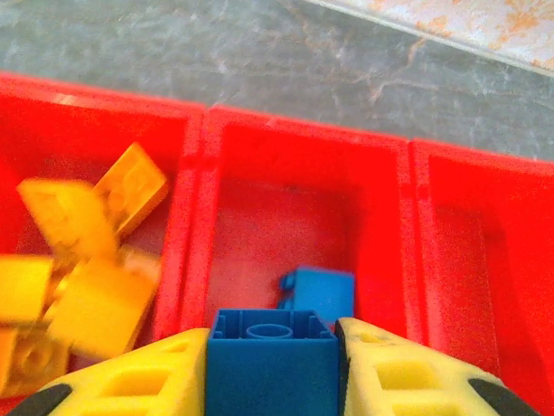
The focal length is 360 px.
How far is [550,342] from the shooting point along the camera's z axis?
0.23 m

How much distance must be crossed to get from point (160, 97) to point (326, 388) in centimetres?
25.5

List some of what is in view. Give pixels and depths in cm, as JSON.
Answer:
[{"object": "blue brick", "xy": [272, 368], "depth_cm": 7.9}, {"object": "yellow bricks", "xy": [78, 290], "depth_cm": 17.1}]

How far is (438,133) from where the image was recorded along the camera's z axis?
1.055ft

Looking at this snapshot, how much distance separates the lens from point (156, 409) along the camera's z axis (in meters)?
0.06

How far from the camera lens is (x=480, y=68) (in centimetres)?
35.9

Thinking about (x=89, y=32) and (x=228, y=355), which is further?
(x=89, y=32)

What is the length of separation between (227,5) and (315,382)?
0.33m

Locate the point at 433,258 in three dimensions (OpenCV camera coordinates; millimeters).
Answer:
(84, 27, 192)

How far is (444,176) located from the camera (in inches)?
9.32

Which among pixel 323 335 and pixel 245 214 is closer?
pixel 323 335

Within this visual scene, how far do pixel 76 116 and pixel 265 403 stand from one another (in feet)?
0.58

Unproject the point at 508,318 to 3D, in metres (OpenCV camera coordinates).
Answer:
(0.170, 0.081, 0.260)

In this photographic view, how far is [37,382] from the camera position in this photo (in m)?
0.19

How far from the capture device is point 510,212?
26.4cm

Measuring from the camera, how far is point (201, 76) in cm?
28.9

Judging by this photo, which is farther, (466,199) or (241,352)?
(466,199)
